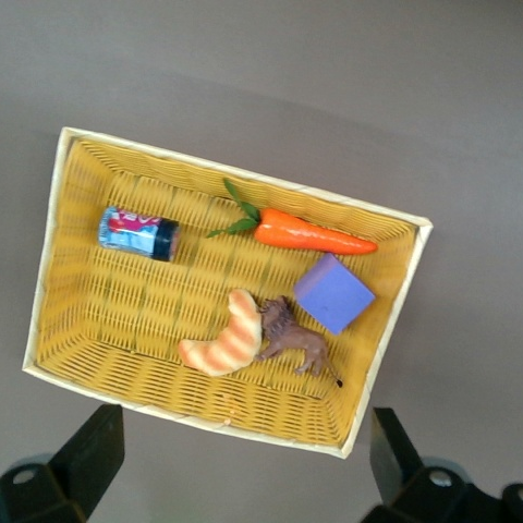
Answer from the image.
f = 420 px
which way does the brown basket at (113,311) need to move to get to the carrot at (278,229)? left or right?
right

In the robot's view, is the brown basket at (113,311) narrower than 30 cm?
no

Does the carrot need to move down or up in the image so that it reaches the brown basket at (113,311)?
down

